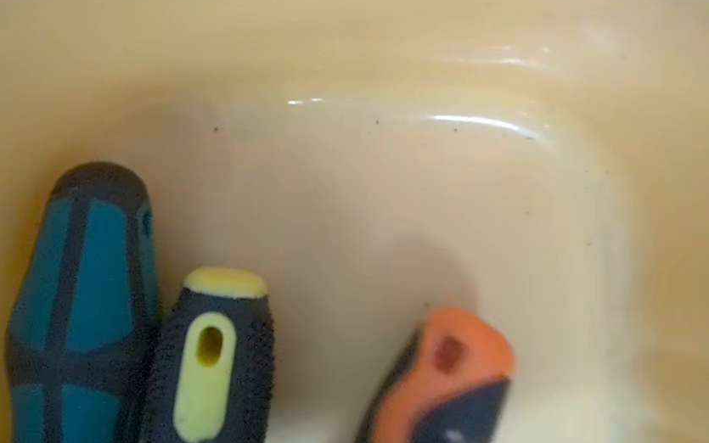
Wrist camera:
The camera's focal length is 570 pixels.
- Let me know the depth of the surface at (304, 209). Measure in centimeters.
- 14.0 cm.
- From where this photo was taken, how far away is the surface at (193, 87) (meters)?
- 0.129 m.
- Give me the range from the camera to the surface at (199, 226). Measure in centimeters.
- 13.9 cm.
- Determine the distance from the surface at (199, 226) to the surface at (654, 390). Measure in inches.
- 4.4 in.
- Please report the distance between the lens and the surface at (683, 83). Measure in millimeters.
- 102 mm.
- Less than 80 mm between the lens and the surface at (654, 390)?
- Nope.
